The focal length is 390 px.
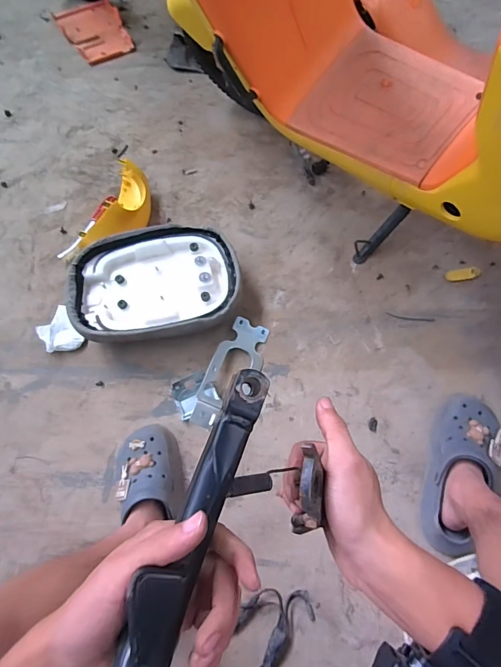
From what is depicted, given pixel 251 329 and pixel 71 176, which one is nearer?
pixel 251 329

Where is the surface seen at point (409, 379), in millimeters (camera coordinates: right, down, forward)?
(327, 93, 798)

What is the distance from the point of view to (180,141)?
1.177 meters

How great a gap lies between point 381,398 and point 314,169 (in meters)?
0.667

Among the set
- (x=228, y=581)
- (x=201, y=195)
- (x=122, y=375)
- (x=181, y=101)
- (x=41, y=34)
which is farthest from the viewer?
(x=41, y=34)

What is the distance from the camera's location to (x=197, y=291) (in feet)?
2.757

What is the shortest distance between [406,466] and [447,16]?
62.31 inches

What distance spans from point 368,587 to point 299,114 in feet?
2.872

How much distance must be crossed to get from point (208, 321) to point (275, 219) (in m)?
0.381

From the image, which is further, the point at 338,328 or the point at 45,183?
the point at 45,183

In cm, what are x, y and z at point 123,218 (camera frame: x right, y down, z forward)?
(-30.1, -27.3, 92.2)

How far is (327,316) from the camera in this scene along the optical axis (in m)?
0.877

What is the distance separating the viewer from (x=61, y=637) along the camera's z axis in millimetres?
228

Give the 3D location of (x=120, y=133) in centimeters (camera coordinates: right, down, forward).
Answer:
(-40.2, -62.0, 120.4)

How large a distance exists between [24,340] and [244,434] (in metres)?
0.813

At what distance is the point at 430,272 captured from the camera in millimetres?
912

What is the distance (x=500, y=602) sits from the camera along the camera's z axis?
10.03 inches

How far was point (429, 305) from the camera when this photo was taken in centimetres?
87.5

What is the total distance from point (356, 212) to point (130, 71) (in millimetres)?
974

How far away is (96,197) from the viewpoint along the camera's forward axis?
109.2cm

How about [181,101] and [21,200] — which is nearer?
[21,200]

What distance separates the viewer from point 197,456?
30.09 inches

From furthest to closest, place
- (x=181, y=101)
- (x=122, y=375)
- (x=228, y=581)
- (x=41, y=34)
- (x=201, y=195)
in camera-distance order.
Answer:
(x=41, y=34) > (x=181, y=101) > (x=201, y=195) > (x=122, y=375) > (x=228, y=581)
